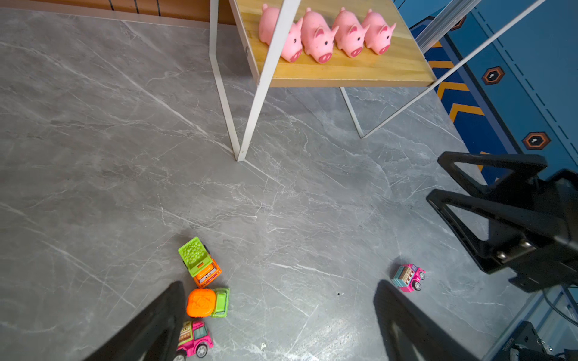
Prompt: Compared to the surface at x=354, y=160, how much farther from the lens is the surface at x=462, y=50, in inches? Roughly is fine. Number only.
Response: 8

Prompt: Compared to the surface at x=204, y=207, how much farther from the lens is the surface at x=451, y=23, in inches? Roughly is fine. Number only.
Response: 13

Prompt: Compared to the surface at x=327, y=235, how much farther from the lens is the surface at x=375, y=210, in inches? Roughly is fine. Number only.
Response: 2

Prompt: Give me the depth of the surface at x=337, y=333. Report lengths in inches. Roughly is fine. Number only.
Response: 12

